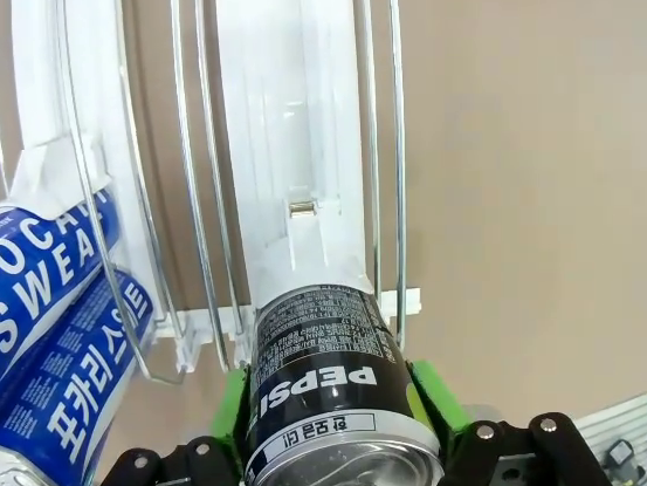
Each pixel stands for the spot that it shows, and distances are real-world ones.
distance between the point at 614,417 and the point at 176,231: 68.4 centimetres
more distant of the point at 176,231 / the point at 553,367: The point at 553,367
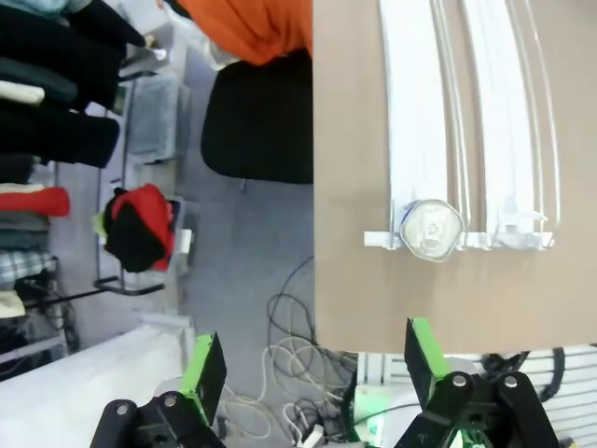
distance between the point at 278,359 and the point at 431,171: 127.0 centimetres
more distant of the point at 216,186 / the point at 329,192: The point at 216,186
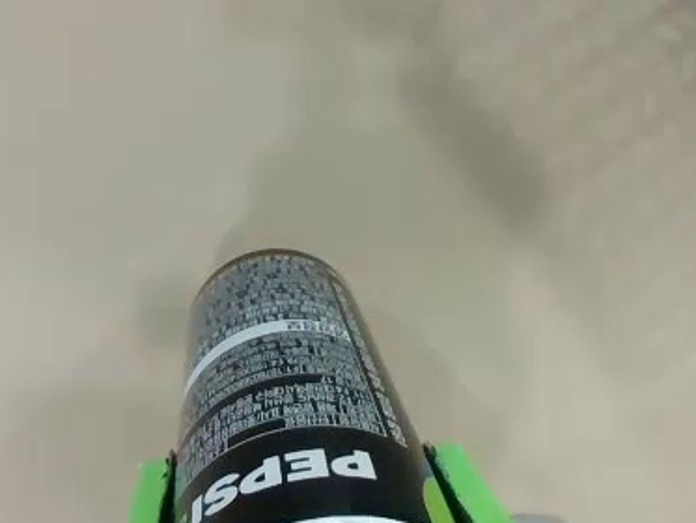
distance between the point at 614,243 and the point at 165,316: 18.9 centimetres
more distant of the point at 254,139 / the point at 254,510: The point at 254,139
